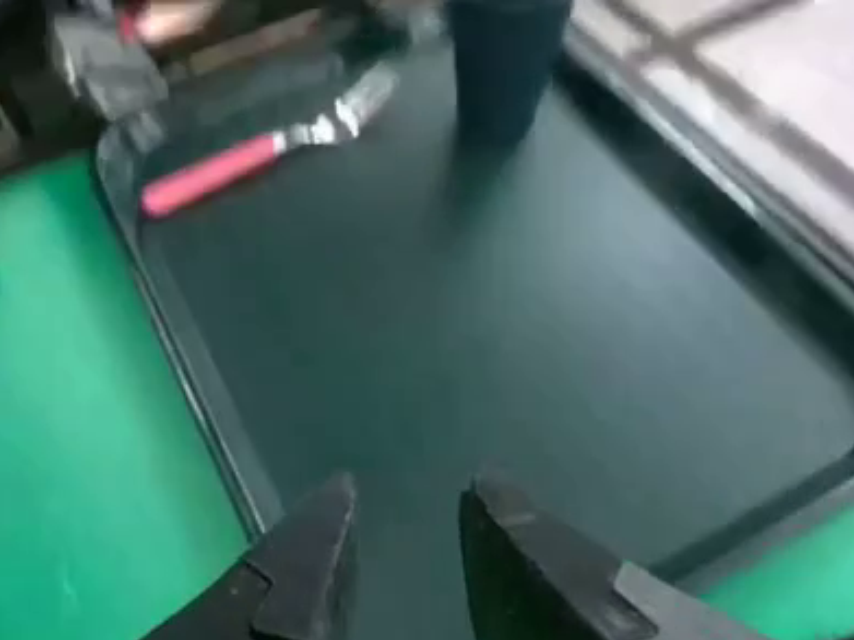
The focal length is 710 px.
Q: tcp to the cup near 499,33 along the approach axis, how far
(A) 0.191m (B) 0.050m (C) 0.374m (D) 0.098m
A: C
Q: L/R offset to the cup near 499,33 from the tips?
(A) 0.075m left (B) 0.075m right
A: B
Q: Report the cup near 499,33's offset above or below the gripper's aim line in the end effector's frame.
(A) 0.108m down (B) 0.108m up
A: B
